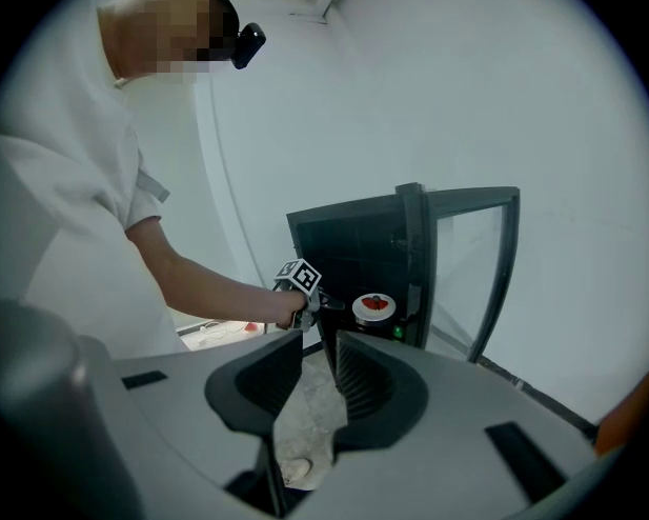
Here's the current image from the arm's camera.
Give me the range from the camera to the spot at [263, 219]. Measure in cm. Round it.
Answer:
84 cm
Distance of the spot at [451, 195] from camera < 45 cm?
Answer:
yes
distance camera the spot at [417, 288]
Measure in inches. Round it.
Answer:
10 in
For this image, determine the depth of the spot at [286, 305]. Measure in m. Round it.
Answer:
0.34 m
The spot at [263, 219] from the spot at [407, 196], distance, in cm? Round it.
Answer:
79 cm
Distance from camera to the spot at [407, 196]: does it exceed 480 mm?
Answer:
no
